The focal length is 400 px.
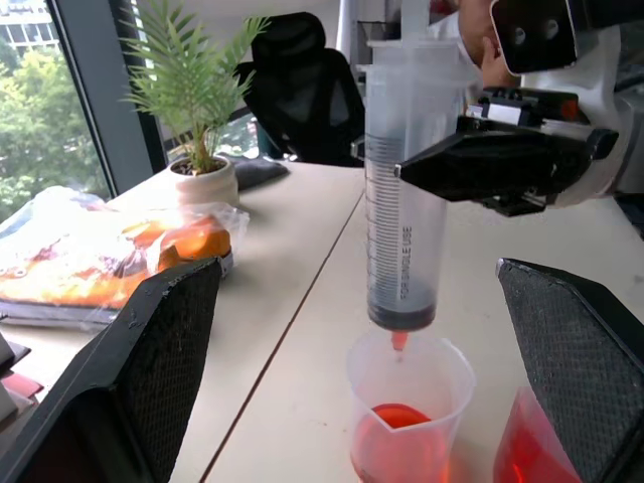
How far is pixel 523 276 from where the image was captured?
91 millimetres

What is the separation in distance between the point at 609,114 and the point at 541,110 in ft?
0.140

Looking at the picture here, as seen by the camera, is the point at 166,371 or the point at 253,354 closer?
the point at 166,371

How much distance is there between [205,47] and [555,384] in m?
0.487

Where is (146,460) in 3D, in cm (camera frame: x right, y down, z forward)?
(-2.8, 3.5, 6.3)

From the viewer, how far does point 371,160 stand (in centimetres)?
18.9

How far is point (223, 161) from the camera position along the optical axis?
22.62 inches

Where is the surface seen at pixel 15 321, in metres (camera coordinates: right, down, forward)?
(-0.303, 0.077, 0.387)

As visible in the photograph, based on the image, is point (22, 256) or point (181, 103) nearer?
point (22, 256)

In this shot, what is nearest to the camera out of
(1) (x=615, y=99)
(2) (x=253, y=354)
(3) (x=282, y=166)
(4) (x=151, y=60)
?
(1) (x=615, y=99)

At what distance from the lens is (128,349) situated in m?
0.061

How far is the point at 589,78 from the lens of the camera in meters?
0.189

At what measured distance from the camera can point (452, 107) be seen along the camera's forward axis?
0.171m

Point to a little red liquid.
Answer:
(399, 417)

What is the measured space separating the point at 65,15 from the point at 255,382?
1053mm

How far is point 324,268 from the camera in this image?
0.468 m

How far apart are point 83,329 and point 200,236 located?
0.466ft

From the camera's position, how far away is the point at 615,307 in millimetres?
69
